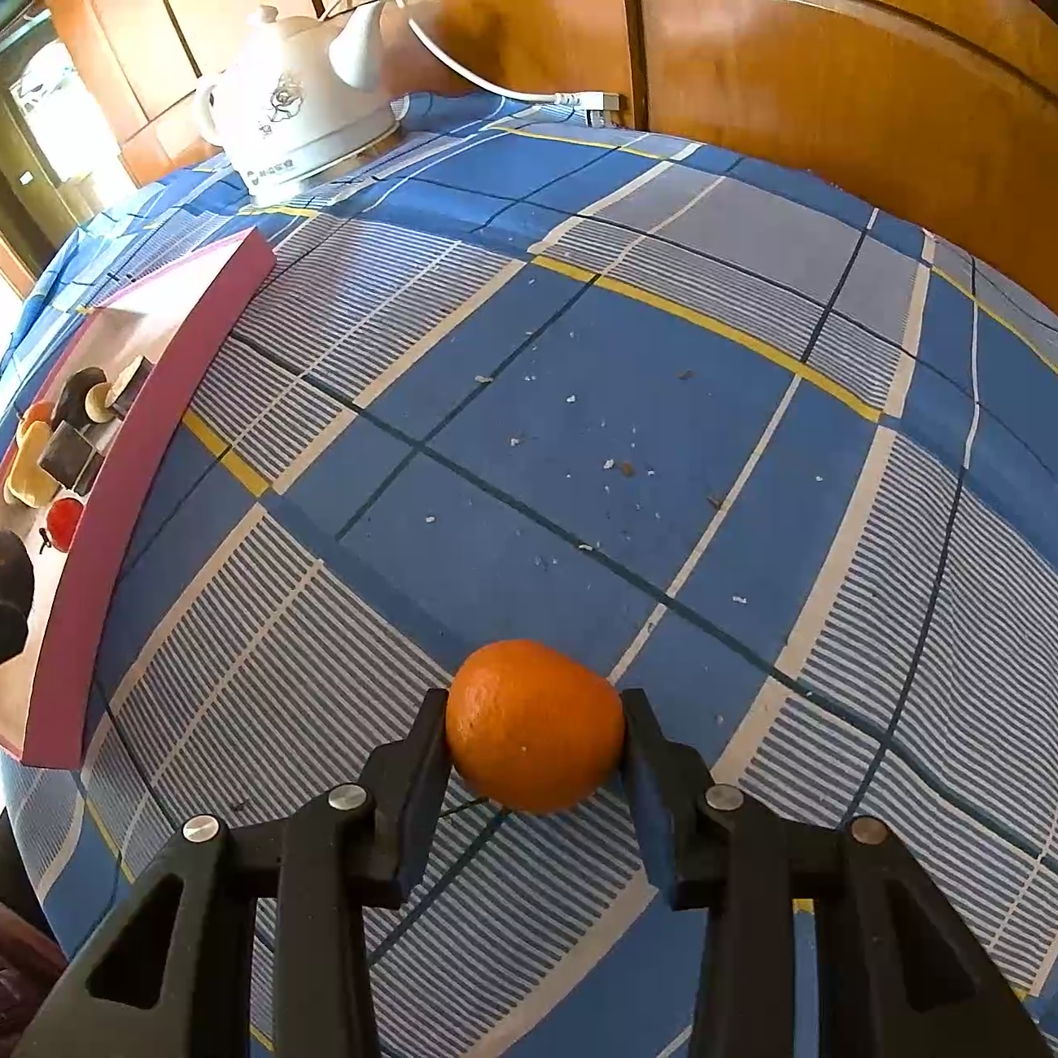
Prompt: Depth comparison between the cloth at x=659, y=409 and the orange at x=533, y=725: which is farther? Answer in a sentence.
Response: Checking the cloth at x=659, y=409 against the orange at x=533, y=725, the farther from the camera turns out to be the cloth.

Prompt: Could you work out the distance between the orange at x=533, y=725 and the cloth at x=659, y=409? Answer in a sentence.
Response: The Euclidean distance from the orange at x=533, y=725 to the cloth at x=659, y=409 measures 0.118 m.

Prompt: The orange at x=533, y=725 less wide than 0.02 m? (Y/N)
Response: N

